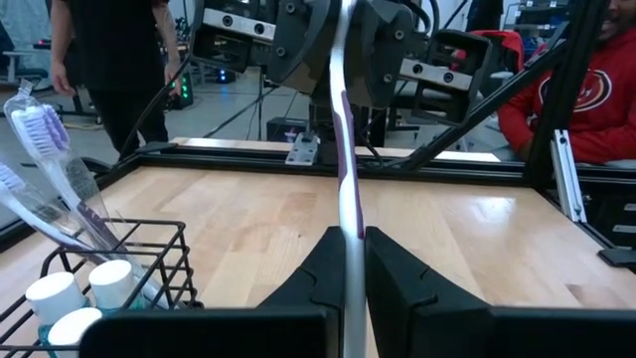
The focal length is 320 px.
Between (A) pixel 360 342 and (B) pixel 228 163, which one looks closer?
(A) pixel 360 342

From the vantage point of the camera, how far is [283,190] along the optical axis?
54.0cm

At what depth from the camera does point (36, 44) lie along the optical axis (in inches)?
168.05

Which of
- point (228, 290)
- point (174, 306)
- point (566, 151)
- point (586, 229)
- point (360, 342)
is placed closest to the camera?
point (360, 342)

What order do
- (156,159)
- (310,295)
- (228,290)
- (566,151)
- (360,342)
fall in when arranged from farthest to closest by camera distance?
(156,159) → (566,151) → (228,290) → (360,342) → (310,295)

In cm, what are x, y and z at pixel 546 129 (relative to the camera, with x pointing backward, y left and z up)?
(-52.8, -37.3, 8.7)

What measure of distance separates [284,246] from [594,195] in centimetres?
54.9

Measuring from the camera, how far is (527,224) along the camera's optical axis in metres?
0.457

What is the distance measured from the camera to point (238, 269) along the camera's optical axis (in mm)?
357

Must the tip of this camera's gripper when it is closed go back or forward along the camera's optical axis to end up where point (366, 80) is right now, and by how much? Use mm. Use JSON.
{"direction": "forward", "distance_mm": 79}

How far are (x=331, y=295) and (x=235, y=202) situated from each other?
459 mm

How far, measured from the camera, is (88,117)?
13.695 feet

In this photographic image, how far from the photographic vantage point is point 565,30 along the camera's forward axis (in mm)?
472

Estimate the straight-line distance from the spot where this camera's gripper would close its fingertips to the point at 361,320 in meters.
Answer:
0.028

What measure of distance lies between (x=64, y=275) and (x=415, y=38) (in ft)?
0.863

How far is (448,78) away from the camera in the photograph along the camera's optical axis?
206mm

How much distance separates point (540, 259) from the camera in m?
0.383

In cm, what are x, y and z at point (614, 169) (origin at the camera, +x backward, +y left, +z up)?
(-58.7, -54.2, 2.3)

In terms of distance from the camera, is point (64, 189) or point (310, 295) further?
point (64, 189)

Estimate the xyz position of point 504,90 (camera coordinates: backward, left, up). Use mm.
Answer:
(-511, -294, 146)

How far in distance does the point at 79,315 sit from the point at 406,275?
0.181m

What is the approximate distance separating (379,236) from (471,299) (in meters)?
0.039

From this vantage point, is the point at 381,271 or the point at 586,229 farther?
the point at 586,229

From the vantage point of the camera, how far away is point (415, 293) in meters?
0.062

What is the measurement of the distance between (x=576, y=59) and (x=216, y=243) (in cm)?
58.3

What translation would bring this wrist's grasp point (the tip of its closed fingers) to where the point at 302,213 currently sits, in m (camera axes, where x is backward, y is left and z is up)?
(-0.366, 0.037, -0.027)

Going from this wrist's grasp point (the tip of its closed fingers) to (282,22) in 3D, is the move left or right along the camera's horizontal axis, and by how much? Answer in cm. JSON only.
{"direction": "left", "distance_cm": 3.2}
